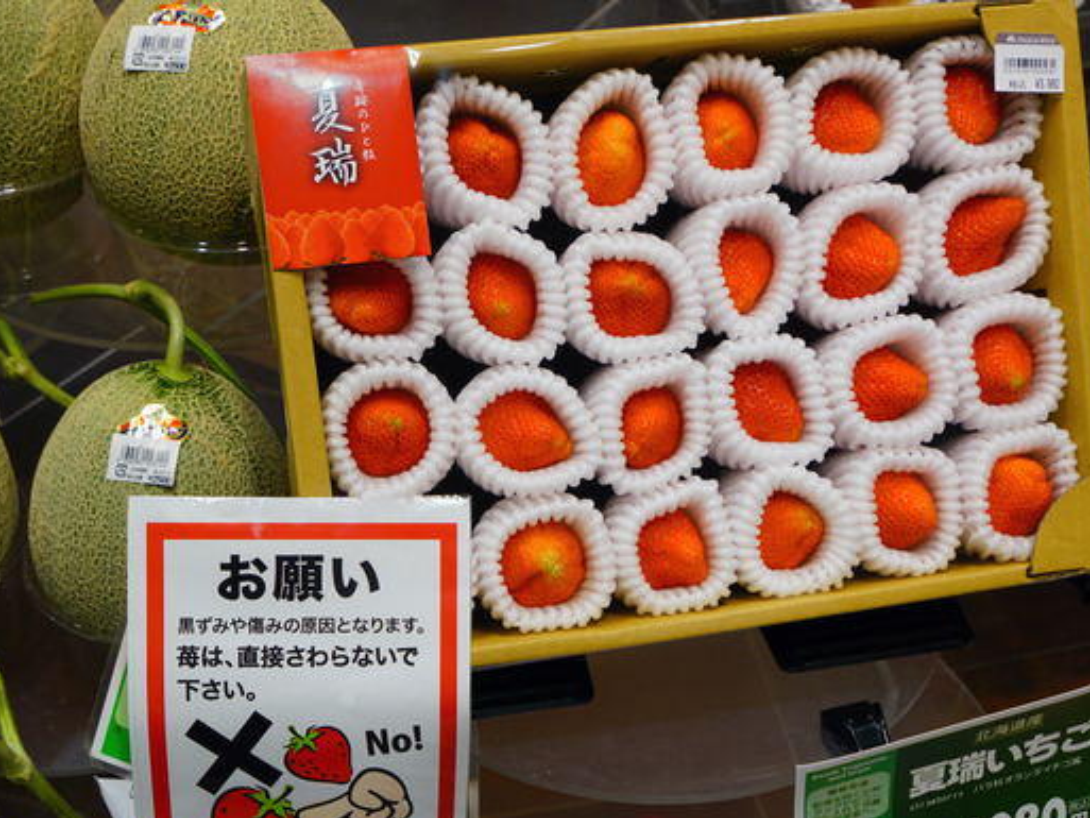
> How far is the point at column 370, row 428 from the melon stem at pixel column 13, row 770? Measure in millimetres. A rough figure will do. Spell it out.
Two hundred thirteen millimetres
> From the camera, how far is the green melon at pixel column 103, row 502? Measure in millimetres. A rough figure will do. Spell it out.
Seven hundred ninety-eight millimetres
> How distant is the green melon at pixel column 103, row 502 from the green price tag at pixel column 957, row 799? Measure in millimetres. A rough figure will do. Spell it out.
Three hundred ninety-eight millimetres
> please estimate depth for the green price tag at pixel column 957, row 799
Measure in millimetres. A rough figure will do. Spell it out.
Seven hundred fifty-five millimetres
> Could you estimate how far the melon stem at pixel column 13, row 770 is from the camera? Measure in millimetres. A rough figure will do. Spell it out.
Seven hundred fifty-six millimetres
